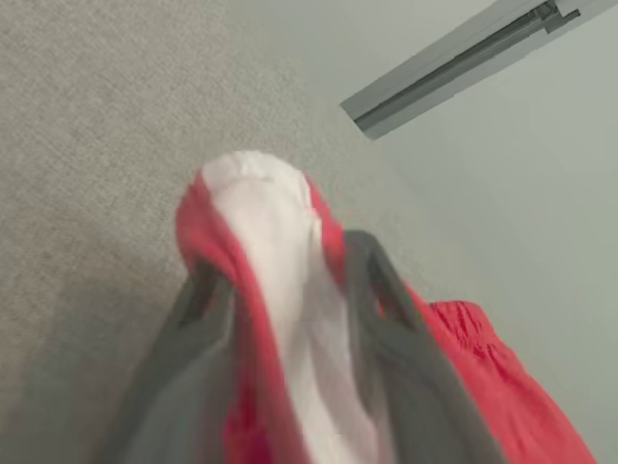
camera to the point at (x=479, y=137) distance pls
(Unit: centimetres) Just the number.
68.5

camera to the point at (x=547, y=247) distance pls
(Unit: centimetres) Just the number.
78.2

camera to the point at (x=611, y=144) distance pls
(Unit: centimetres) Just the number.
66.6

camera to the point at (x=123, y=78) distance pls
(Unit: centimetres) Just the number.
19.1

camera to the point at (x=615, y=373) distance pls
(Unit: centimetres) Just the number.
94.2

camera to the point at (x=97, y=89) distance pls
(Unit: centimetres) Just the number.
17.8

